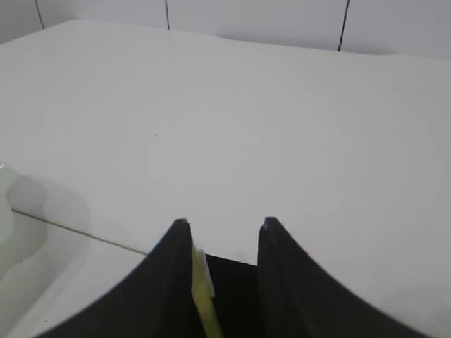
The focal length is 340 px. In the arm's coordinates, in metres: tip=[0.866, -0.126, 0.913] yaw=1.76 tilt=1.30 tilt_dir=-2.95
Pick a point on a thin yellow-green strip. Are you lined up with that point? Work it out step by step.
Thin yellow-green strip: pixel (204, 289)
Spot straight below the gripper: (222, 329)
Error right in the image ≈ -0.009 m
Error up in the image ≈ 0.011 m
Image right, in the arm's axes = (cos(yaw), sin(yaw)) = (cos(1.76), sin(1.76)) = (-0.188, 0.982)
Image up, in the arm's axes = (-sin(yaw), cos(yaw)) = (-0.982, -0.188)
Move = error right · image right + error up · image up = -0.009 · (-0.188, 0.982) + 0.011 · (-0.982, -0.188) = (-0.009, -0.011) m
New position = tip + move = (0.866, -0.126) + (-0.009, -0.011) = (0.857, -0.137) m
Length of the move = √((-0.009)² + (-0.011)²) = 0.014 m
Lined up (within 0.02 m)? 0.014 < 0.02, so yes
